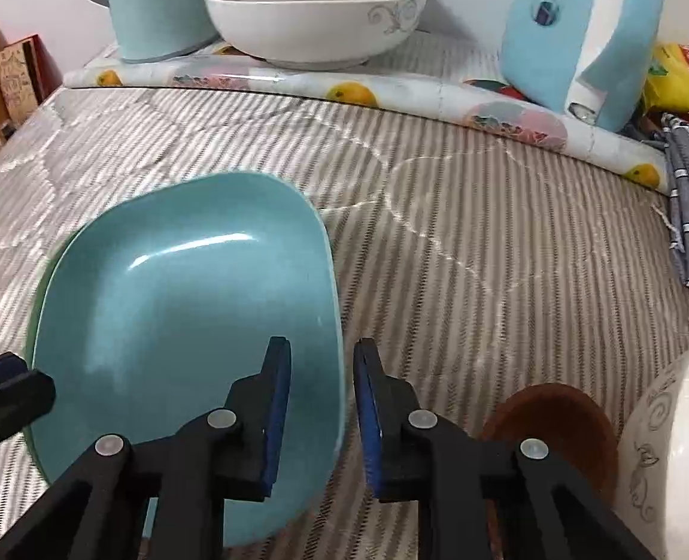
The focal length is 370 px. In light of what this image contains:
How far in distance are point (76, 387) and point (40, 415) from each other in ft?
0.120

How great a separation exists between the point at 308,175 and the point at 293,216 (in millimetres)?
79

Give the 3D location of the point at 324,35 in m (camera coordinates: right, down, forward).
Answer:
(-0.012, -0.169, 0.215)

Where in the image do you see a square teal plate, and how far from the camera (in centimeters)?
(195,321), 15.4 centimeters

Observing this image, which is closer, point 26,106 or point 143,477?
point 143,477

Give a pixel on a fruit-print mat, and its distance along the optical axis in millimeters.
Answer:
[375,93], 239 millimeters

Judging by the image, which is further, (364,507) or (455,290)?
(455,290)

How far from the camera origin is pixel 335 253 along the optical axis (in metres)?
0.192

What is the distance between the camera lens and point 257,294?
0.506 ft

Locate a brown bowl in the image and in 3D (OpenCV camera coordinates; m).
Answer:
(554, 423), at (0.091, 0.063, 0.133)

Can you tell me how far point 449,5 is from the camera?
31.6 cm

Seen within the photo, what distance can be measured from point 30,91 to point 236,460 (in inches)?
31.35

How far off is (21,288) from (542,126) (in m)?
0.377

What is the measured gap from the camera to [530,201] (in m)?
0.215

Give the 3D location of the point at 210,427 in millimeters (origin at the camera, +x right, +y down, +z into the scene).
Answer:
(-29, 34, 74)

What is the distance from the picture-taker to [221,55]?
286mm

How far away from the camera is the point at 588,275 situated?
0.190 metres

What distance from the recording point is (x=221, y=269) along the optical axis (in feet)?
0.525

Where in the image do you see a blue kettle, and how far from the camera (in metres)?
(590, 9), 0.169 metres

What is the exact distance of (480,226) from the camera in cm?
20.4

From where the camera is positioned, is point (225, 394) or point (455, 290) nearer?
point (225, 394)
